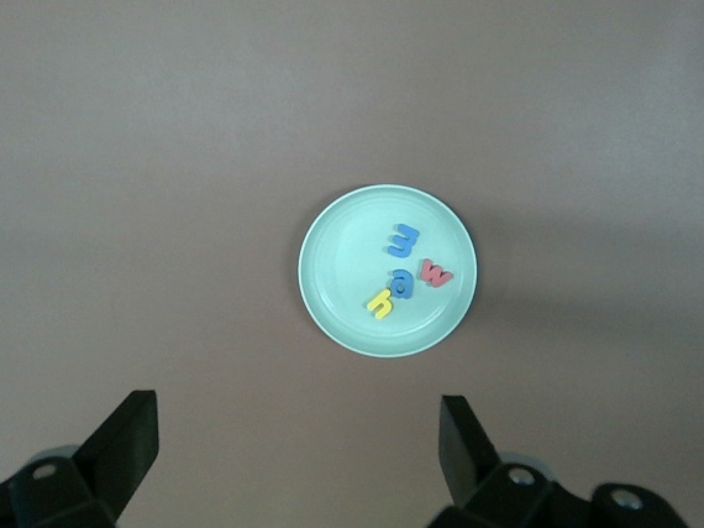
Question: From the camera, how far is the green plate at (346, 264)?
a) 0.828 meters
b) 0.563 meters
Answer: b) 0.563 meters

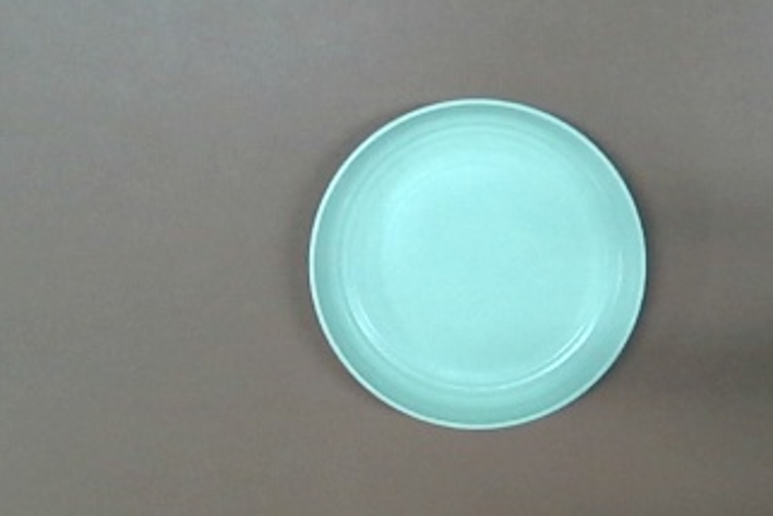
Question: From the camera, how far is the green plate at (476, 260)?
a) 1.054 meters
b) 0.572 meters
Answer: b) 0.572 meters

